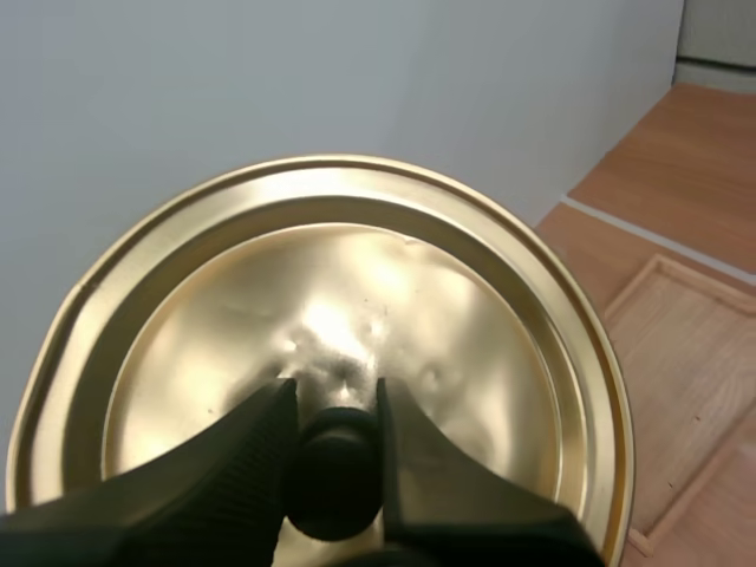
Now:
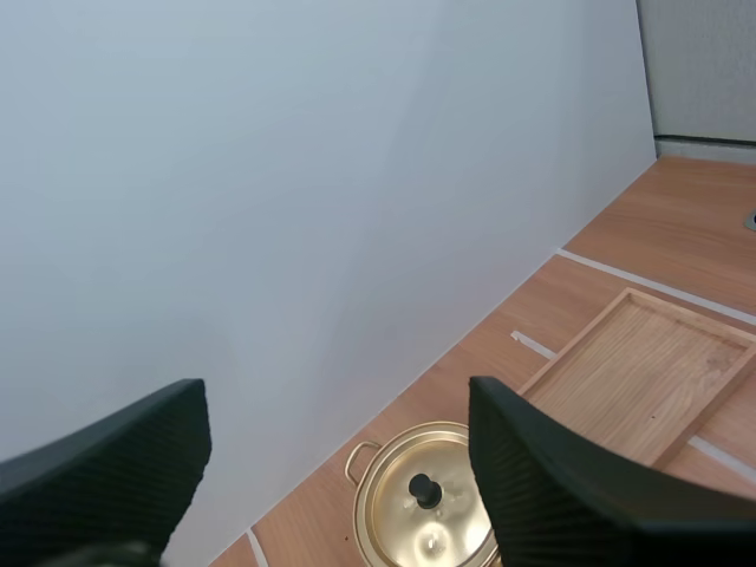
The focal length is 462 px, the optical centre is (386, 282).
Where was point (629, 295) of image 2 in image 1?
[658, 264]
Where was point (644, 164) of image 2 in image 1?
[659, 94]
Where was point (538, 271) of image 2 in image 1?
[540, 223]
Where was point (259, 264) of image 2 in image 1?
hidden
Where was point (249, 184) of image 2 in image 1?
[198, 139]
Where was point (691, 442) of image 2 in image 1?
[742, 449]
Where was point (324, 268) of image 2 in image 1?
hidden
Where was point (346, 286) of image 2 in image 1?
hidden
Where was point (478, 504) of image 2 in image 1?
hidden
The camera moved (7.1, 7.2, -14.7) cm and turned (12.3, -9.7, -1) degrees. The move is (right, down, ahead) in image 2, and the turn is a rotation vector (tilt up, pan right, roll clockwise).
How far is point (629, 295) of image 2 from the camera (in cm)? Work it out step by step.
Same point in image 1: (658, 264)
Lens distortion: small
Without the rotation = (658, 264) rotated by (-12.3, 9.7, 1) degrees = (782, 375)
Shift in x = 782 - 629 = 153 px
Pixels from centre = 782 - 386 = 396 px
Depth = (focal length · move right - pixels from centre · move ahead) / shift = (462 · 7.1 - 396 · (-14.7)) / 153 = (3280.2 - (-5821.2)) / 153 = 9101.4 / 153 = 59.5 cm
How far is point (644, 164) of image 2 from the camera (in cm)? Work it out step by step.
Same point in image 1: (659, 94)
Lens distortion: small
Without the rotation = (659, 94) rotated by (-12.3, 9.7, 1) degrees = (757, 192)
Shift in x = 757 - 644 = 113 px
Pixels from centre = 757 - 386 = 371 px
Depth = (focal length · move right - pixels from centre · move ahead) / shift = (462 · 7.1 - 371 · (-14.7)) / 113 = (3280.2 - (-5453.7)) / 113 = 8733.9 / 113 = 77.3 cm
